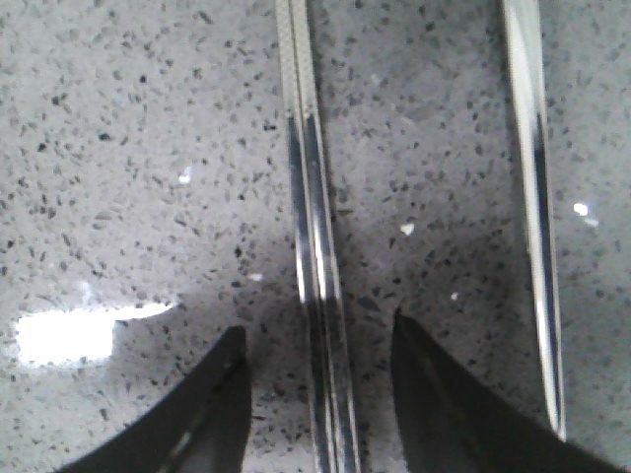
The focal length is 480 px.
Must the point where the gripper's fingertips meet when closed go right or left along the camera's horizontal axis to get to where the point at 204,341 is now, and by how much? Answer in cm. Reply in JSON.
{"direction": "left", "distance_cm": 3.1}

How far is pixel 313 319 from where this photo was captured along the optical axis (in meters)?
0.126

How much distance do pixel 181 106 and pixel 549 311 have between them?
0.108m

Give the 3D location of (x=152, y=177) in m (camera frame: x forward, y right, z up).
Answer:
(0.123, -0.040, 0.012)

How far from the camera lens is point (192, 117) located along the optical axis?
122 mm

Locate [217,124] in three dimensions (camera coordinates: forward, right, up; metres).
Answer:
(0.122, -0.024, 0.025)

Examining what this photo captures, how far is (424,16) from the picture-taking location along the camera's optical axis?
122 millimetres

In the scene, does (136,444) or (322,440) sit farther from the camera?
(322,440)

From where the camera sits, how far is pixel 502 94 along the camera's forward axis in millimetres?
125

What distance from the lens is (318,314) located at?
4.97 inches

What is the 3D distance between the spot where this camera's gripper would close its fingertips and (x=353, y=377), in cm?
1.7

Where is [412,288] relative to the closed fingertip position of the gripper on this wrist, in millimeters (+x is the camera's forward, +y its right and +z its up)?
(11, 23, 15)

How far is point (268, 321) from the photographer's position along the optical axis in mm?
127

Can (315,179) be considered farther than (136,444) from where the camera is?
Yes

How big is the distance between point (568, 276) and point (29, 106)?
0.471 feet

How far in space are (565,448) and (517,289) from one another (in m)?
0.069

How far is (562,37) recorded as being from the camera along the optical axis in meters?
0.124

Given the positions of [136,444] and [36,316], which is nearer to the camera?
[136,444]

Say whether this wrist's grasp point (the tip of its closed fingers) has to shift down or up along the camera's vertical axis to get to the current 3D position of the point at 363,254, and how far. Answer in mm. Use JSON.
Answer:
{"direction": "up", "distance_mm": 24}

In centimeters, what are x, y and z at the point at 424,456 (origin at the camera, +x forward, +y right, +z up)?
(8.9, 2.0, -4.2)

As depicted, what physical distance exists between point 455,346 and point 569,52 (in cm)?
8.1

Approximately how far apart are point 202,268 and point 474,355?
0.075 metres

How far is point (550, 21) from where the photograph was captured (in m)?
0.124

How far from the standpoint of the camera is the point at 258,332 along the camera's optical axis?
12.7 cm

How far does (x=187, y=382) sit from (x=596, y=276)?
107 millimetres
